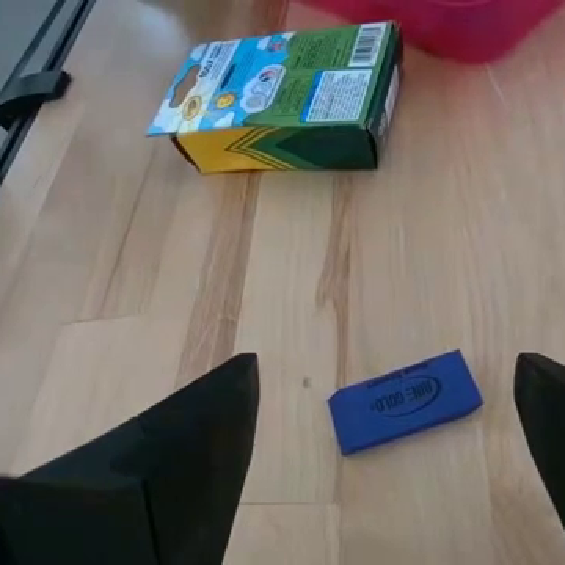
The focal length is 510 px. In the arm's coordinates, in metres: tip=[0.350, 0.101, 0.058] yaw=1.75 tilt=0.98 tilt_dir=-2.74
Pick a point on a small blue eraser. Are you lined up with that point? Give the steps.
Small blue eraser: pixel (422, 394)
Going straight down, the gripper lands at: (432, 451)
Offset right in the image ≈ -0.001 m
Offset up in the image ≈ 0.016 m
Image right, in the arm's axes = (cos(yaw), sin(yaw)) = (cos(1.75), sin(1.75)) = (-0.178, 0.984)
Image up, in the arm's axes = (-sin(yaw), cos(yaw)) = (-0.984, -0.178)
Move = offset right * image right + offset up * image up = -0.001 * (-0.178, 0.984) + 0.016 * (-0.984, -0.178) = (-0.016, -0.004) m
Target = tip + move = (0.350, 0.101) + (-0.016, -0.004) = (0.334, 0.097) m
Length of the move = sqrt((-0.016)^2 + (-0.004)^2) = 0.016 m
Lined up (within 0.02 m)? 0.016 < 0.02, so yes
